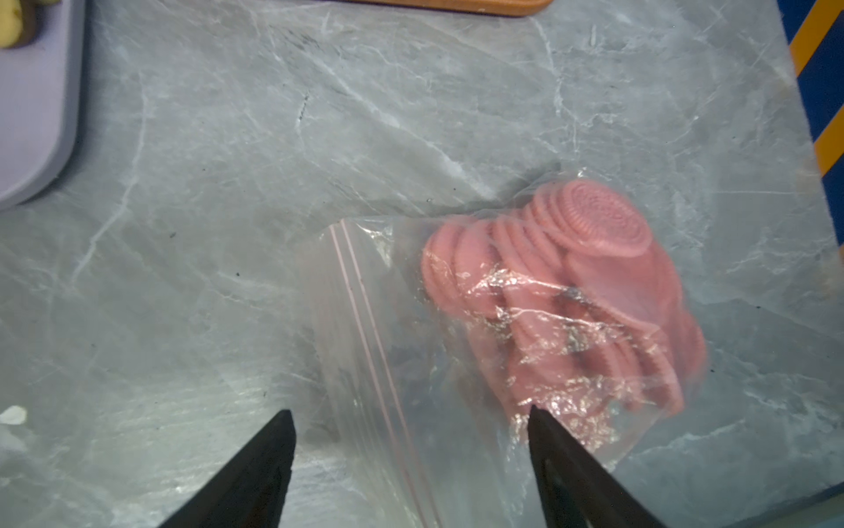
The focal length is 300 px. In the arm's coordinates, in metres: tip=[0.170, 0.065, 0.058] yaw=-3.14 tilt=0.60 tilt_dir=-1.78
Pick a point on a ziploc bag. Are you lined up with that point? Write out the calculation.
Ziploc bag: pixel (479, 316)
Spot straight below the gripper: (399, 380)
Error right in the picture ≈ 0.031 m
Error up in the picture ≈ 0.031 m
Picture right, in the arm's axes = (cos(yaw), sin(yaw)) = (cos(-3.14), sin(-3.14)) = (-1.000, -0.002)
Picture up, in the arm's axes = (-sin(yaw), cos(yaw)) = (0.002, -1.000)
Move = error right * picture right + error up * picture up = 0.031 * (-1.000, -0.002) + 0.031 * (0.002, -1.000) = (-0.031, -0.031) m
New position = tip + move = (0.170, 0.065) + (-0.031, -0.031) = (0.139, 0.034) m
Distance to move = sqrt((-0.031)^2 + (-0.031)^2) = 0.044 m
Lined up (within 0.02 m)? 0.044 >= 0.02, so no
